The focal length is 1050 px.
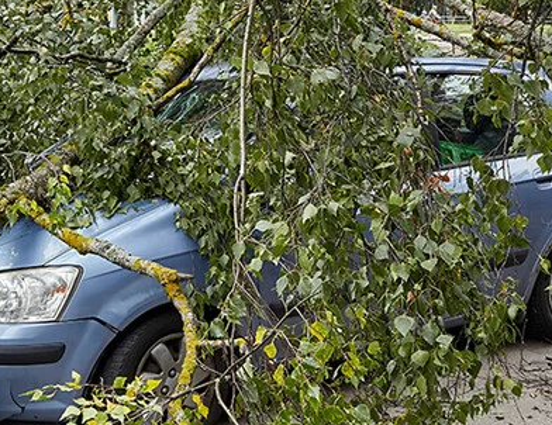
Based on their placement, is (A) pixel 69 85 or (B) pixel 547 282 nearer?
(A) pixel 69 85

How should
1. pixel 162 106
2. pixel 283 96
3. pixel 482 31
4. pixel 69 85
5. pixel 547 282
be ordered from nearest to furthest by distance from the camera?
1. pixel 283 96
2. pixel 482 31
3. pixel 69 85
4. pixel 162 106
5. pixel 547 282

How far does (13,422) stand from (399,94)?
7.81 ft

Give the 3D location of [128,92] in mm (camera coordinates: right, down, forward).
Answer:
(-549, -449, 3902)

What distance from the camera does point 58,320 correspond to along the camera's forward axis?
14.0ft

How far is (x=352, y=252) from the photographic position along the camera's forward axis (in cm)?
274

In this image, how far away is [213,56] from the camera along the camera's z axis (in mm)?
3993

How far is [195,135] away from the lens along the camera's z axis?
12.8ft

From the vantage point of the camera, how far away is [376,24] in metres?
3.09

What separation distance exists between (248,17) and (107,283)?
197 centimetres

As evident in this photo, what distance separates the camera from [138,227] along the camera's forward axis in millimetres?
4495

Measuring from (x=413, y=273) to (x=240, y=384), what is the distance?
1.85ft

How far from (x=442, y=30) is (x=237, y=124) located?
1.20 meters

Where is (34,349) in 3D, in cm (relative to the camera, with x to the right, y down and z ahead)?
(-98, 56, 422)

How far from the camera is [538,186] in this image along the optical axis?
18.9 feet

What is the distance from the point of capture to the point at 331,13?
8.83ft

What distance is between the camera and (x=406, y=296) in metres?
2.71

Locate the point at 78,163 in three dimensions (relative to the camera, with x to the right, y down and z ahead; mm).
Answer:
(-855, -210, 4508)

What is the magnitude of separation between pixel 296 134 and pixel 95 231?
196 cm

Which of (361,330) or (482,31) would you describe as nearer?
(361,330)

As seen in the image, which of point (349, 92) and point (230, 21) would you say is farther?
point (230, 21)

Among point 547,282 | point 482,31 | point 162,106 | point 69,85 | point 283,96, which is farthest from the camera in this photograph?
point 547,282

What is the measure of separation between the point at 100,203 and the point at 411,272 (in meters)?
2.09
